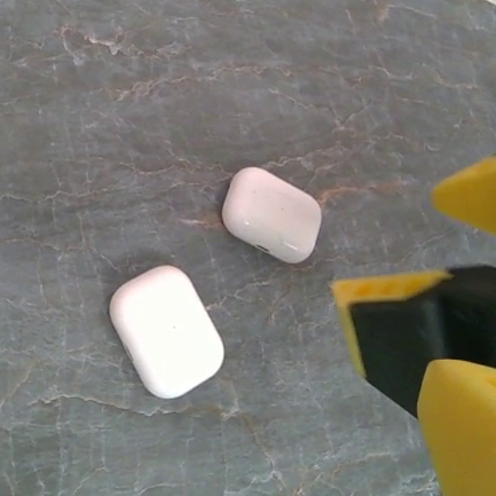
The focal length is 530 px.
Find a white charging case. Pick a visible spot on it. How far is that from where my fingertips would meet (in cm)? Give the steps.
Where the fingertips would meet: pixel (187, 384), depth ≈ 9.4 cm
White charging case: pixel (170, 338), depth ≈ 25.0 cm
Ahead = object depth − fingertip depth = 25.0 − 9.4 = 15.6 cm
Right of the fingertips ≈ -0.6 cm
Down from the fingertips ≈ 3.6 cm
Straight-line distance = √(ahead² + right² + down²) = √(15.6² + (-0.6)² + 3.6²) = 16.0 cm
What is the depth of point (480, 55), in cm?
47.5
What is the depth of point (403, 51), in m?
0.43
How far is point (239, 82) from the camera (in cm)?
35.1
